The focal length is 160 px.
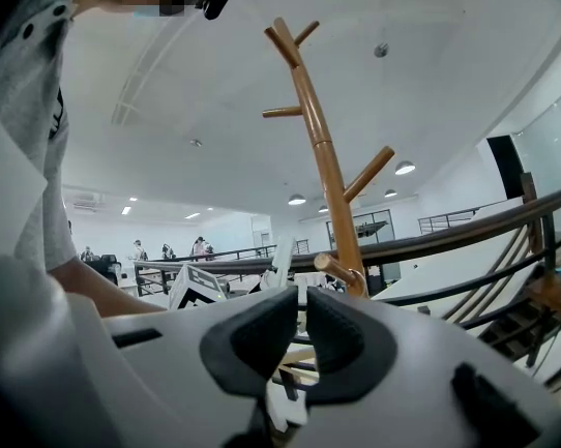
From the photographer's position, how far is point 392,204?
536.5 cm

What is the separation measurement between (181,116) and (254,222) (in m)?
4.259

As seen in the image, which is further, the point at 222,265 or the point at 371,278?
the point at 371,278

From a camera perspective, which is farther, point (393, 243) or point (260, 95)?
point (260, 95)

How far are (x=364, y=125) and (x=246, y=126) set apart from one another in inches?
106.75

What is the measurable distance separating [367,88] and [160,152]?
187.04 inches

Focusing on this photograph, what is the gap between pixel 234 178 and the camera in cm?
469.5

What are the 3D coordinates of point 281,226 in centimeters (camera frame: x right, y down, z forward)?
(1.8, 8.6, 626.9)

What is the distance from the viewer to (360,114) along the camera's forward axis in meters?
2.615

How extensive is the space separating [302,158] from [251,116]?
1907mm

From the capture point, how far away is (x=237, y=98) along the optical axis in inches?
89.84

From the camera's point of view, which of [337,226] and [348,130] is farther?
[348,130]

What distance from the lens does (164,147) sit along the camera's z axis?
303.7 cm

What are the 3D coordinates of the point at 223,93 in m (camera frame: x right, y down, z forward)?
(-1.065, -2.204, 2.134)

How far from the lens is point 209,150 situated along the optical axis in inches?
136.04

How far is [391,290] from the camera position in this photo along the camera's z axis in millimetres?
1685

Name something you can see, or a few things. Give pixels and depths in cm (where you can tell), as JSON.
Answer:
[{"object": "rack", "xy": [326, 174], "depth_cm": 21.2}, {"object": "low peg", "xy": [341, 268]}]

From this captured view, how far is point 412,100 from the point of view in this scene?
1.964m
